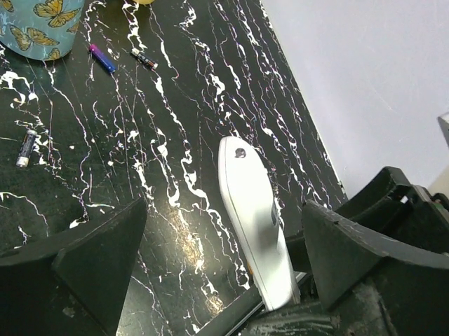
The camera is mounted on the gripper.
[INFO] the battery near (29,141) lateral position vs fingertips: Left by 0.22 m.
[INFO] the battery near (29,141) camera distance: 0.30 m.
